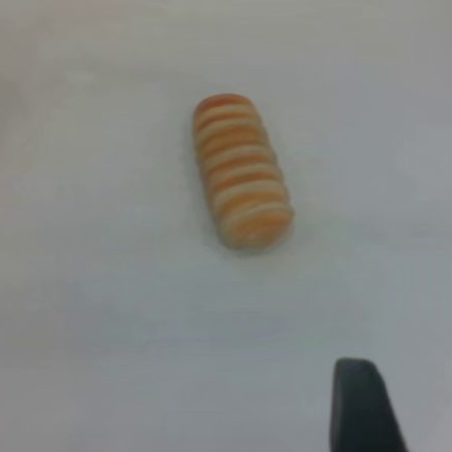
breadth of the long bread = 2.4 in
